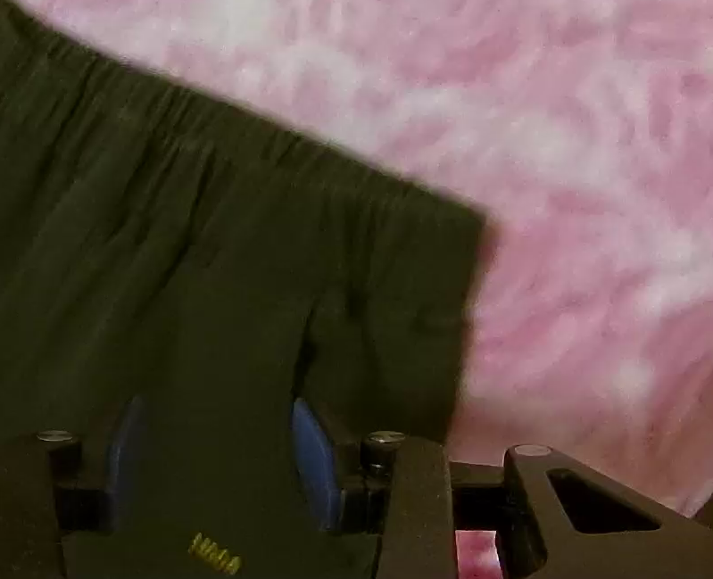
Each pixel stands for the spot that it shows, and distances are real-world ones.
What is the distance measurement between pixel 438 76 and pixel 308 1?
0.242ft

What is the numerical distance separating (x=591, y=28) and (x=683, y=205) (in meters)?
0.09

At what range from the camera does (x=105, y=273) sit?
29.5 cm

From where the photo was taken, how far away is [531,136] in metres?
0.28

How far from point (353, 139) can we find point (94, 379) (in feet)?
0.51

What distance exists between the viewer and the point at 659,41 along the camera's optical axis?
26.5 cm

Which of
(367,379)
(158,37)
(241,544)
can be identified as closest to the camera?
(241,544)

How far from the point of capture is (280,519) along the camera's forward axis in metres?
0.24

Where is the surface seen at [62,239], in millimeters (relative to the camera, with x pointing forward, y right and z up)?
(300, -141, 24)

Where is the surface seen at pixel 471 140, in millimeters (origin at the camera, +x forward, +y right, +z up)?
(280, 51, 63)

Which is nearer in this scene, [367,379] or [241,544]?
[241,544]

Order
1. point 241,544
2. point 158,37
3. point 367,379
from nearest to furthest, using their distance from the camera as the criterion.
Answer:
1. point 241,544
2. point 367,379
3. point 158,37

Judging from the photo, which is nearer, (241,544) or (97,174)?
(241,544)

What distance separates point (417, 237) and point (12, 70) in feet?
0.75

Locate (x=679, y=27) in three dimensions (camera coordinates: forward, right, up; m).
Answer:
(0.263, 0.153, 0.113)

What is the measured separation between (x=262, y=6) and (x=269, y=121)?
6.1 centimetres

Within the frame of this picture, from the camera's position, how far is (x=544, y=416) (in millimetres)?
269

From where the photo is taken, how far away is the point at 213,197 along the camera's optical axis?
29.3 cm

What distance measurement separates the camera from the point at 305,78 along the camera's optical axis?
29.6 centimetres

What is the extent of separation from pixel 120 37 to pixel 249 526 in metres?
0.25

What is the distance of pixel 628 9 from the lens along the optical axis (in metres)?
0.27

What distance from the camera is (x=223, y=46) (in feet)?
1.00

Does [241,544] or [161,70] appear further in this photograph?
[161,70]
